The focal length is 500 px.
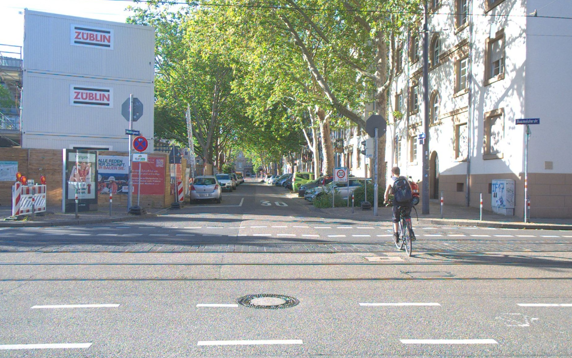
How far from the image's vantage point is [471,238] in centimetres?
1330

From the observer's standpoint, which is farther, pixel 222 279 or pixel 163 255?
pixel 163 255

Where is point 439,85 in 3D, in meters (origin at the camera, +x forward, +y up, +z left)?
(27.75, 5.00, -8.64)

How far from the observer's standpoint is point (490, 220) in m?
17.8

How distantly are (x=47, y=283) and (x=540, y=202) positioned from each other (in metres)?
17.8

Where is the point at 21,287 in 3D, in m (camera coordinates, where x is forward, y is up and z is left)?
(7.00, -1.45, 3.71)

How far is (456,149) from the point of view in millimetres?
25520

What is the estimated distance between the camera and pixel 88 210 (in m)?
19.8

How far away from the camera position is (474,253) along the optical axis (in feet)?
34.4

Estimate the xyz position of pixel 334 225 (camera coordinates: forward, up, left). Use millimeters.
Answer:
(16402, -1461, -1591)

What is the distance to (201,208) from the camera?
23.8 m

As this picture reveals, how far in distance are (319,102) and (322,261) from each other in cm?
2680

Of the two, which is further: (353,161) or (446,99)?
(353,161)

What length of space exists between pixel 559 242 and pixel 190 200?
22.0 meters

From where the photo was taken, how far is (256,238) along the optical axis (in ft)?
42.9

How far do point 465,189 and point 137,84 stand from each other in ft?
56.9

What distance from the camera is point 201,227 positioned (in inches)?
614

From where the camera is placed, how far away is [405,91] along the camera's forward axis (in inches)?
1337

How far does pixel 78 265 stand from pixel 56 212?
12607 mm

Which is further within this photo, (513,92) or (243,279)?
(513,92)

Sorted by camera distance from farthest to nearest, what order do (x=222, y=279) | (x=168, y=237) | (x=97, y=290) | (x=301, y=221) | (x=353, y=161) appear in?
(x=353, y=161)
(x=301, y=221)
(x=168, y=237)
(x=222, y=279)
(x=97, y=290)

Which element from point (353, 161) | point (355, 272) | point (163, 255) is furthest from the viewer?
point (353, 161)

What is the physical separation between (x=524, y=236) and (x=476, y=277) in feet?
22.2
